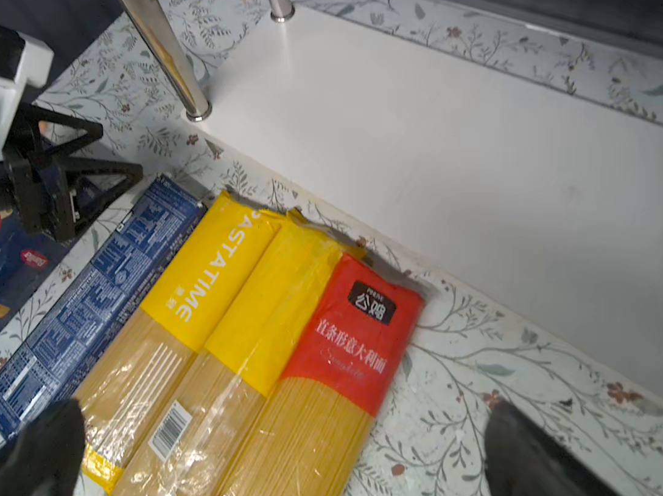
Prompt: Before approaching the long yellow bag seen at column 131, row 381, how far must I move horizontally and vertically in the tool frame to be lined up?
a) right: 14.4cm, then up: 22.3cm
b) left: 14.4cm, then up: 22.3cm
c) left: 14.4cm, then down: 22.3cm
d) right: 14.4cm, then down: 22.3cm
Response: c

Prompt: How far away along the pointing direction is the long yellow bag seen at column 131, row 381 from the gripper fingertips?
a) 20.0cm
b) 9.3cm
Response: a

